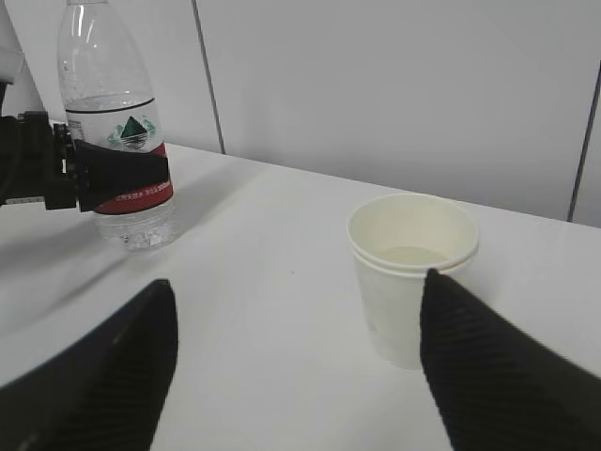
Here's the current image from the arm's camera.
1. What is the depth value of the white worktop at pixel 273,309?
Roughly 341 mm from the viewpoint.
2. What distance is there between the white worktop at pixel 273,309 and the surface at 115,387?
266 mm or so.
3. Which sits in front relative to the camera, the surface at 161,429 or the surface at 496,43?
The surface at 161,429, I think.
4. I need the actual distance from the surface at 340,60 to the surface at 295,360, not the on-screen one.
That's roughly 302 mm.
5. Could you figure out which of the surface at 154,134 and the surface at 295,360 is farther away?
The surface at 154,134 lies farther out.
